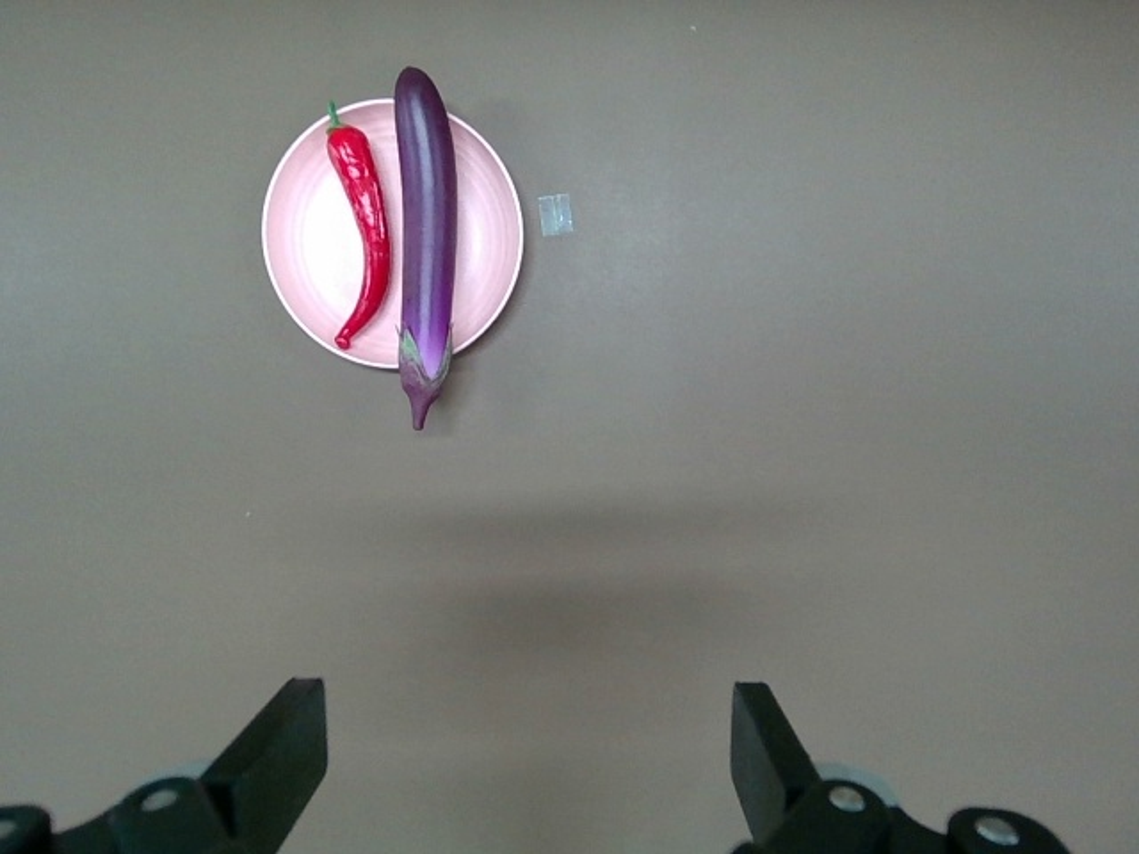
<question>Compute the depth of the red chili pepper in camera coordinates. Round it. Reply in plain English.</question>
<answer>Maybe 50 centimetres.</answer>
<question>How wide does the purple eggplant measure? Round it. Reply in plain English.</question>
<answer>Maybe 4 centimetres.</answer>
<question>Determine the length of the purple eggplant. Round it. Reply in plain English.</question>
<answer>It comes to about 23 centimetres.</answer>
<question>distance camera the pink plate
Round it. Reply in plain English.</question>
<answer>Roughly 53 centimetres from the viewpoint.</answer>
<question>How far away from the viewer does the purple eggplant sit? Round it. Reply in plain English.</question>
<answer>47 centimetres or so.</answer>
